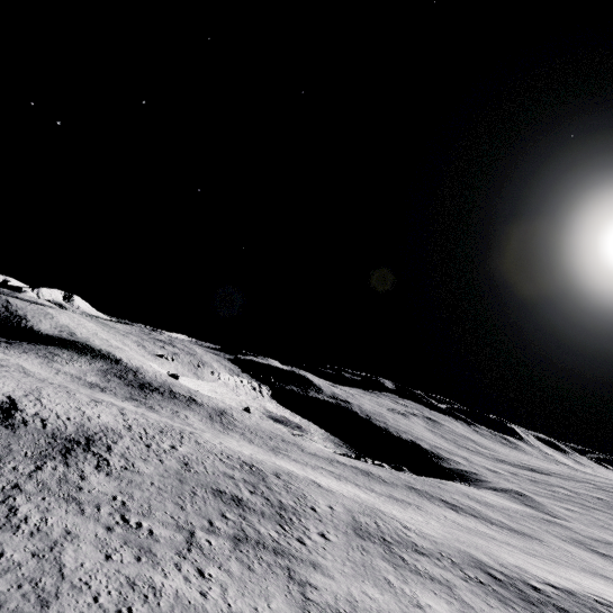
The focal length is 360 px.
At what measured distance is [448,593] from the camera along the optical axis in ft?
89.5

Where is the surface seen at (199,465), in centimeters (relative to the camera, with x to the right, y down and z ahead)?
(-1100, 1645, 3858)

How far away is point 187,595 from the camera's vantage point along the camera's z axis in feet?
60.3

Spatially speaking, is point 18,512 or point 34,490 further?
point 34,490

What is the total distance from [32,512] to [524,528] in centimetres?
7997

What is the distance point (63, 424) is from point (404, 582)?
34.1 m

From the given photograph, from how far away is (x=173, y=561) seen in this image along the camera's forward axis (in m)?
21.0

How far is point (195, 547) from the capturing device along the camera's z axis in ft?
76.3

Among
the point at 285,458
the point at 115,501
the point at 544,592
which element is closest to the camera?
the point at 115,501

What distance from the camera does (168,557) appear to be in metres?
21.3

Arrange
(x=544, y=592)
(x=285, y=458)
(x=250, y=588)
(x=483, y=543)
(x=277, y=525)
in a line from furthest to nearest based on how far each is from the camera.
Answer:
(x=285, y=458), (x=483, y=543), (x=544, y=592), (x=277, y=525), (x=250, y=588)

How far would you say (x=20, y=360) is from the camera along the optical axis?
7847 centimetres

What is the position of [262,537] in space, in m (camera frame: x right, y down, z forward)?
(-3.16, 16.97, 27.49)

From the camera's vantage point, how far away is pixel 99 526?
22464mm

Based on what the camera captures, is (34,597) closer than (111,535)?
Yes

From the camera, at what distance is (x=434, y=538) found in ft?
129

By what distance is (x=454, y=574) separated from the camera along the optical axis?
31.1 meters

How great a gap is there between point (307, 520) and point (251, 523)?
633cm

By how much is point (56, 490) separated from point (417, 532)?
34148mm

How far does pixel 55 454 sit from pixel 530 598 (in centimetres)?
4083

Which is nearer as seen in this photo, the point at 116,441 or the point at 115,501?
the point at 115,501

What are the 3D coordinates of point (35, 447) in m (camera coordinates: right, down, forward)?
(-22.41, 11.63, 31.14)

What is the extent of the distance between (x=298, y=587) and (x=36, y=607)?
13179 millimetres
